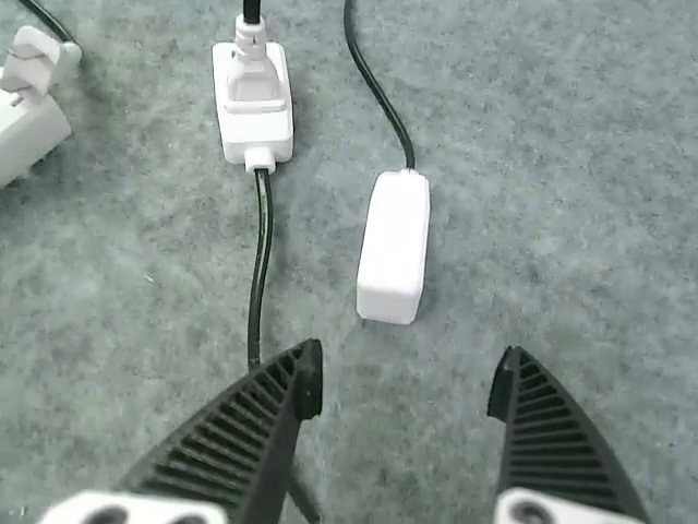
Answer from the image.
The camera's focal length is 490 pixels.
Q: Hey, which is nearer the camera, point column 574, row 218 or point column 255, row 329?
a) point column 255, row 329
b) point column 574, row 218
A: a)
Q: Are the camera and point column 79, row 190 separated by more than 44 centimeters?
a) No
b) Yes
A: a)
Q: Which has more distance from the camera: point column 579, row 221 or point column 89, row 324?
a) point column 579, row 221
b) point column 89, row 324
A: a)
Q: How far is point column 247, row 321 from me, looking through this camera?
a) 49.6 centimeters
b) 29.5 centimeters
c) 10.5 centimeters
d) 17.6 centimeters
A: d)
